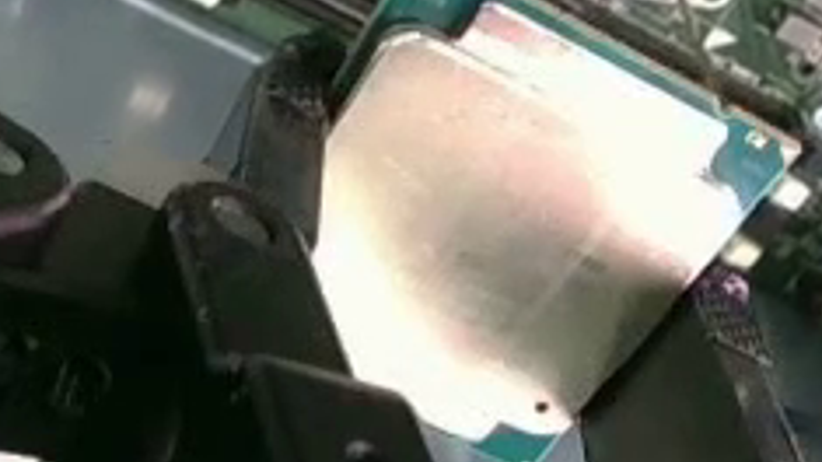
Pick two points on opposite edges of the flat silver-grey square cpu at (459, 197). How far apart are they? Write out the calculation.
Actual size ≈ 4.2 cm
Opposite edges: (329, 125), (666, 311)
Size in pixels = √((666 − 329)² + (311 − 125)²) = 385 px
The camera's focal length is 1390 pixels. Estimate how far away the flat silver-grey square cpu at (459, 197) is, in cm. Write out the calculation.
Depth = focal length × actual size ÷ size in pixels = 1390 × 4.2 ÷ 385 = 15.2 cm
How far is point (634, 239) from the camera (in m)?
0.146
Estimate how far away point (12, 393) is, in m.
0.107
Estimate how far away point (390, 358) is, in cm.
15.5
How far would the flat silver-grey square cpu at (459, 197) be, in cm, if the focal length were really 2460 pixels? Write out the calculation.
Depth = focal length × actual size ÷ size in pixels = 2460 × 4.2 ÷ 385 = 26.8 cm
